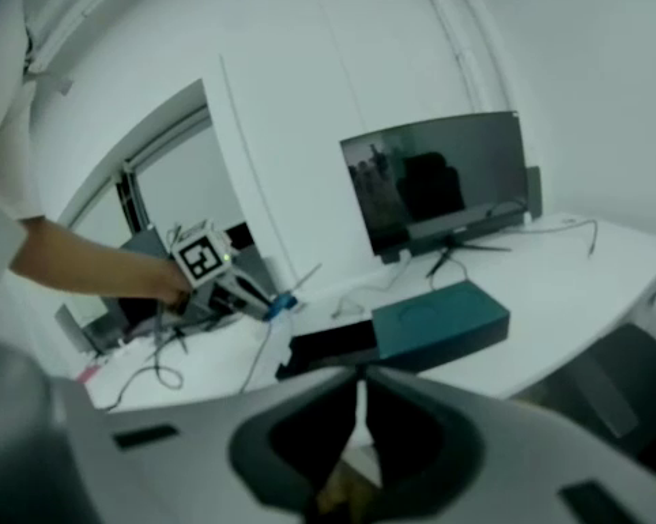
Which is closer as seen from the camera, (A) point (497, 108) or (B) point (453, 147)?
(B) point (453, 147)

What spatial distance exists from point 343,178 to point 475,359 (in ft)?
2.461

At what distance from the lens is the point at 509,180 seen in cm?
51.4

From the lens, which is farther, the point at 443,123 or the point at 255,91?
the point at 255,91

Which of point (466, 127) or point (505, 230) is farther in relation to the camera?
point (505, 230)

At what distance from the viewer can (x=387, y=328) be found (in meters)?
0.360

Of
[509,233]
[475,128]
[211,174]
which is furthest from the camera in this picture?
[211,174]

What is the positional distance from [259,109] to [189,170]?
53.4 centimetres

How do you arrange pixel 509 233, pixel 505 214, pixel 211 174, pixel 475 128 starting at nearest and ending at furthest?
pixel 475 128 → pixel 505 214 → pixel 509 233 → pixel 211 174

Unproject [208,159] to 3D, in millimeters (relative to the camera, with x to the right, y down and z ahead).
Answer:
(-625, -523, 958)

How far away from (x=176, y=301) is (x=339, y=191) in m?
0.682

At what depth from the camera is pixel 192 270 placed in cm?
27.9

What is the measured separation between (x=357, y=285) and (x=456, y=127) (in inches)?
24.42

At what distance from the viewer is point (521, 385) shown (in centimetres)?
20.1

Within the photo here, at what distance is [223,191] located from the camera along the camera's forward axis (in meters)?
1.003

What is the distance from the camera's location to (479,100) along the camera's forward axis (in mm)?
585

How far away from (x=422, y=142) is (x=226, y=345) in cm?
91.1

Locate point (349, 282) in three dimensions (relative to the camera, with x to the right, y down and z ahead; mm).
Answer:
(81, 79, 786)

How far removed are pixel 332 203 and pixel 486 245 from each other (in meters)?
0.631

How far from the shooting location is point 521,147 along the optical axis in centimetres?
46.5

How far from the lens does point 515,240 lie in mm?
588

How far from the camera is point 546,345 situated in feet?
0.733

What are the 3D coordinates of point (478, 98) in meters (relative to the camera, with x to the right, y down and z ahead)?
(0.595, -0.702, 0.589)
